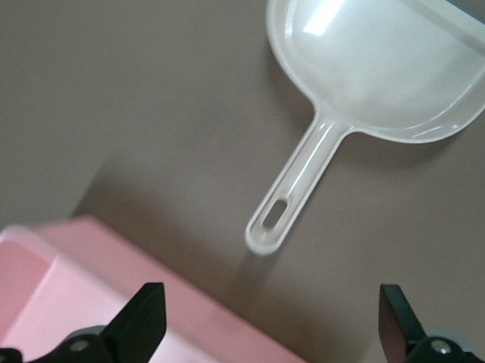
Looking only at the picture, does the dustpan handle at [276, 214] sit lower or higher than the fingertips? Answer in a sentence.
In the picture, the dustpan handle at [276, 214] appears higher than the fingertips.

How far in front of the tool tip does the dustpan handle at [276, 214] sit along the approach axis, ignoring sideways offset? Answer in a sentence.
Only counting the approach direction, the dustpan handle is forward of the fingertip plane by 21.2 centimeters.

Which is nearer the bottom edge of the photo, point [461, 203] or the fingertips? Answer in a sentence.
The fingertips are closer to the bottom edge than point [461, 203].

